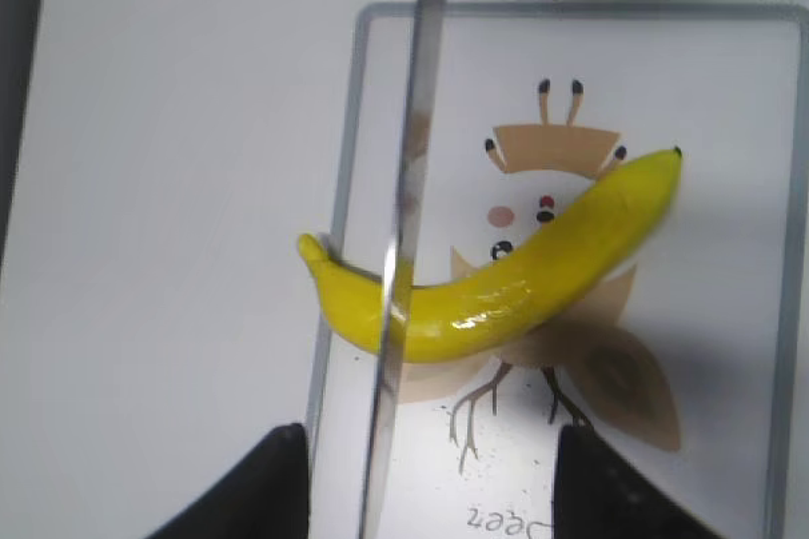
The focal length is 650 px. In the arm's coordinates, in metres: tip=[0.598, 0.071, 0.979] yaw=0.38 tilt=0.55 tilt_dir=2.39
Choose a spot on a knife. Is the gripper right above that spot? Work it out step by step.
Knife: pixel (397, 280)
Going straight down, the gripper lands at: (529, 425)
Error right in the picture ~ -0.062 m
Error up in the picture ~ 0.069 m
Picture right, in the arm's axes = (cos(yaw), sin(yaw)) = (cos(0.38), sin(0.38)) = (0.929, 0.371)
Picture up, in the arm's axes = (-sin(yaw), cos(yaw)) = (-0.371, 0.929)
Move = error right * picture right + error up * picture up = -0.062 * (0.929, 0.371) + 0.069 * (-0.371, 0.929) = (-0.083, 0.041) m
Target = tip + move = (0.598, 0.071) + (-0.083, 0.041) = (0.515, 0.112) m
Length of the move = sqrt((-0.083)**2 + 0.041**2) = 0.093 m
Lined up (within 0.02 m)? 0.093 >= 0.02, so no
